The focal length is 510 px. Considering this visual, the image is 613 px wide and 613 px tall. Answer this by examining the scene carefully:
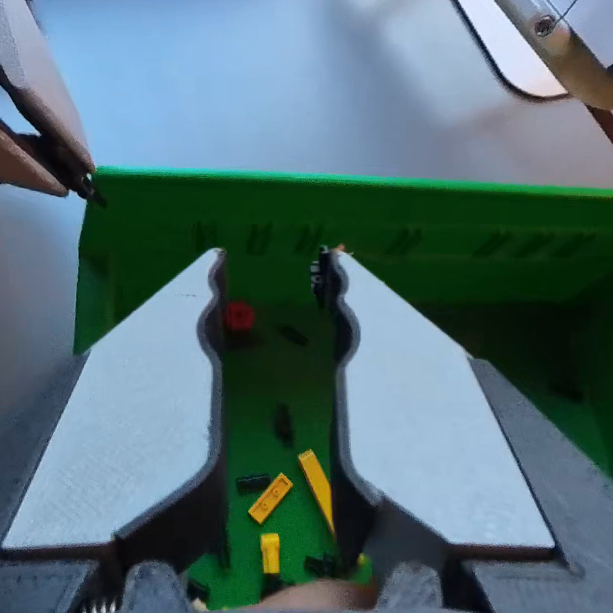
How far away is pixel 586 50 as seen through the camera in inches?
12.44

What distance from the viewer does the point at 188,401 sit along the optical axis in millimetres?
83

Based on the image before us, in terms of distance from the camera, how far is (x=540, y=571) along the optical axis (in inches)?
2.48

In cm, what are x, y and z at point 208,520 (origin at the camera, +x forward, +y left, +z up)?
(7.2, 1.5, -3.1)

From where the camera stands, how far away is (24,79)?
13.1 centimetres

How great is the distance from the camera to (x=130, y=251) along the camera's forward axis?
0.217m

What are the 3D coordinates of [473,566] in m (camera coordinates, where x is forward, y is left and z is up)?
(0.063, -0.020, -0.032)

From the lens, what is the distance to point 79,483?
69 millimetres

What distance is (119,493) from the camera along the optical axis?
0.068m

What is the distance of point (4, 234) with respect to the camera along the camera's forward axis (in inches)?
10.40

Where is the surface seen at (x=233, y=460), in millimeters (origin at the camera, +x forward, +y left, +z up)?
(248, 38, -77)

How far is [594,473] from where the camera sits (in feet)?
0.248

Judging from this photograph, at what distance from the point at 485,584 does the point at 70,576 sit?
0.049 metres
